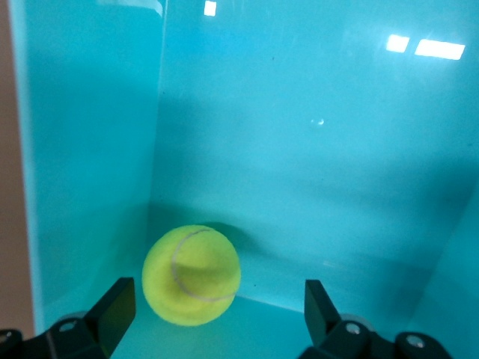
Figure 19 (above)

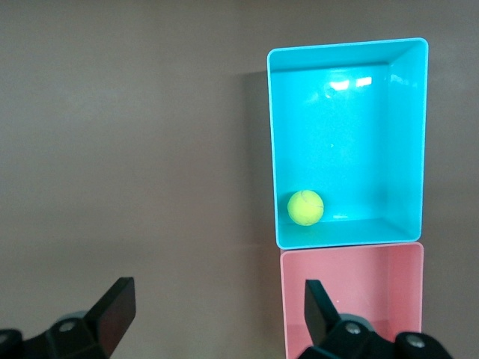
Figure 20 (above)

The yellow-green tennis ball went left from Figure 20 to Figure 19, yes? yes
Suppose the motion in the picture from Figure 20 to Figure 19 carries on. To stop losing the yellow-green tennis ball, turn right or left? left
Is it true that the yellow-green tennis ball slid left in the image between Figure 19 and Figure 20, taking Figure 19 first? no
